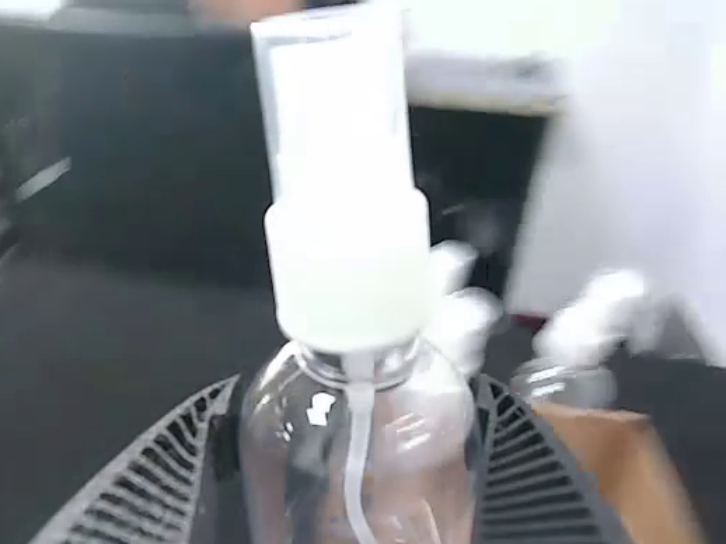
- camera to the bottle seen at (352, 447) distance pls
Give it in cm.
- Around 10.7 centimetres.
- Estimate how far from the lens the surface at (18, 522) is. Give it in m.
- It's roughly 0.308 metres from the lens.
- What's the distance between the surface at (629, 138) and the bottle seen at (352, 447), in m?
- ~1.347 metres
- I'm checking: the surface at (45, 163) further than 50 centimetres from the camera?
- Yes.
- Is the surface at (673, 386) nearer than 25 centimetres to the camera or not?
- No.
